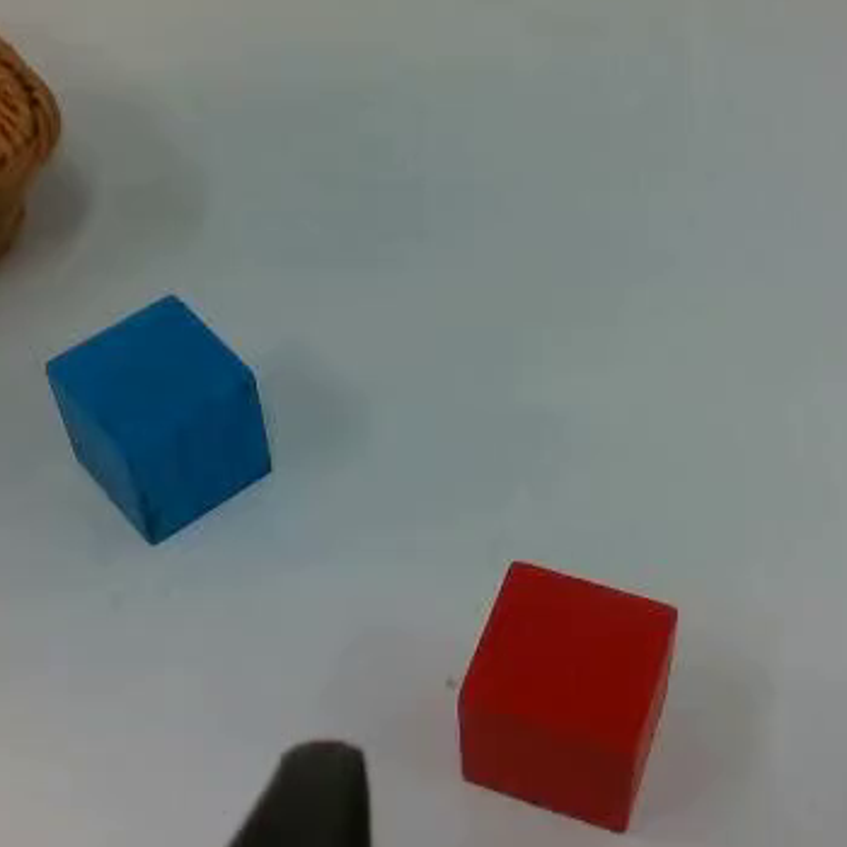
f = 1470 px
For the red cube at column 562, row 695, the width is 5.1 centimetres.
The distance of the red cube at column 562, row 695 from the blue cube at column 158, row 402 is about 16.1 centimetres.
In the comparison between the red cube at column 562, row 695 and the blue cube at column 158, row 402, the closer to the camera is the red cube.
